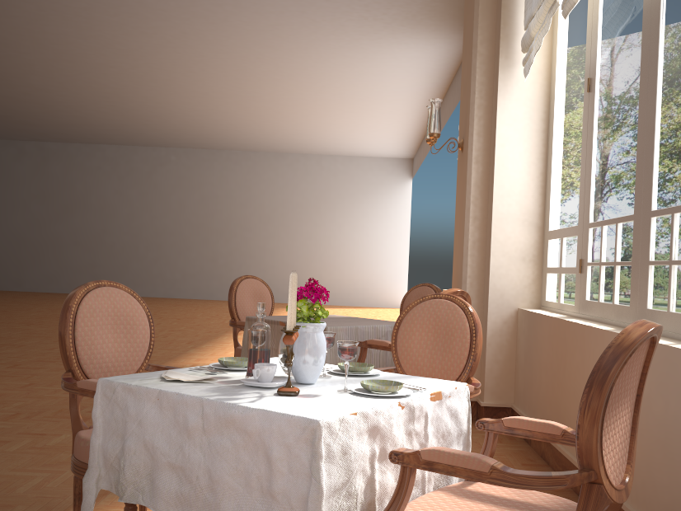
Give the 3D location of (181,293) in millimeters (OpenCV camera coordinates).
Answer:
(-4215, 1001, 19557)

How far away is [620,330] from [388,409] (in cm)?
169

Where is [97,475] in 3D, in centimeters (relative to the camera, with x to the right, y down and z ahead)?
(-67, 61, 203)

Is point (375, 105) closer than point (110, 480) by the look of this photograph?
No

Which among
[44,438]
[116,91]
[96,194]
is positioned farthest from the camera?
[96,194]

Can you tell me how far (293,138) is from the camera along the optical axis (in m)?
17.3

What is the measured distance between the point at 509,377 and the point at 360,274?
14641 mm

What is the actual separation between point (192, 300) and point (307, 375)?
17.3m

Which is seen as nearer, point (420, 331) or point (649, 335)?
point (649, 335)

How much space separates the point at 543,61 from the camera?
4862 mm

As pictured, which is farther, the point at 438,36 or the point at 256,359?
the point at 438,36

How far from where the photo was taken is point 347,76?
451 inches

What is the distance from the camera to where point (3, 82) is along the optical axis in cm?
1305

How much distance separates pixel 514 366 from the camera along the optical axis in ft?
15.9

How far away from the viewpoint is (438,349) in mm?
2851

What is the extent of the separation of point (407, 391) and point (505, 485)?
522 millimetres

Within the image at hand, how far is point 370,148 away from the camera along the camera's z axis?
18.2 metres

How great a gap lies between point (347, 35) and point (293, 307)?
26.5ft

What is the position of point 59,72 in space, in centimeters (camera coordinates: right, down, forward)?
(-460, -299, 1219)

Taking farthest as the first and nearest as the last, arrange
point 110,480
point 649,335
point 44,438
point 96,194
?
point 96,194 → point 44,438 → point 110,480 → point 649,335

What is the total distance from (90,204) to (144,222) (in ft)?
5.00

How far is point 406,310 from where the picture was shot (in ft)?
9.77

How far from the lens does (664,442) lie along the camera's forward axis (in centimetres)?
246
